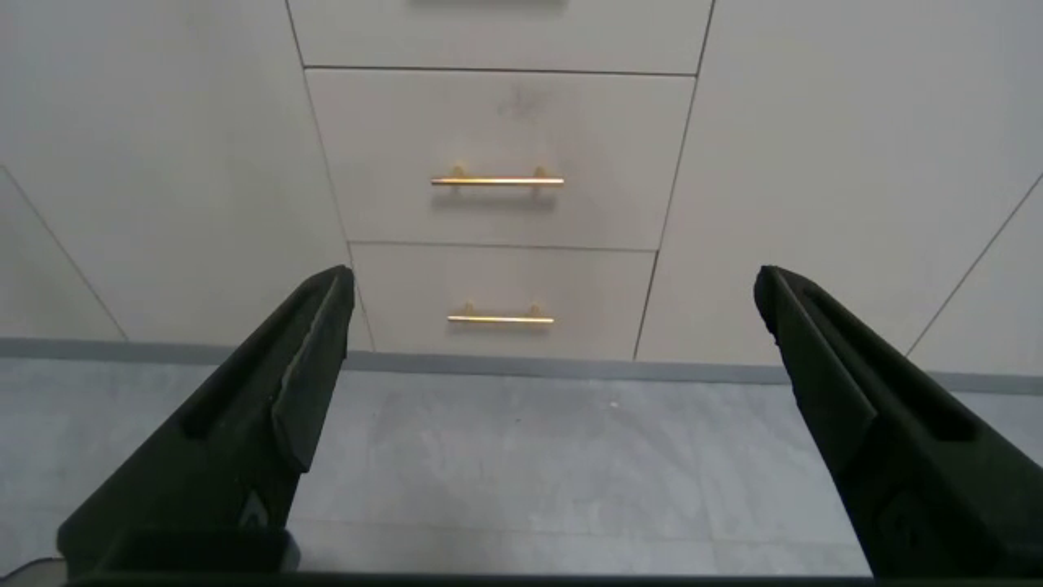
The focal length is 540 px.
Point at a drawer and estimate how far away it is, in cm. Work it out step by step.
Location: (411, 123)
Opposite edges: (327, 153), (676, 164)
Apparent size = √((676 − 327)² + (164 − 153)²) = 349 px
Physical size ≈ 39.6 cm
Distance = focal length × physical size / apparent size = 540 × 39.6 / 349 = 61.3 cm
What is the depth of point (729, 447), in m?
0.852
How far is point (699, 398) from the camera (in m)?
0.922
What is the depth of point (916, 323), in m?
0.771
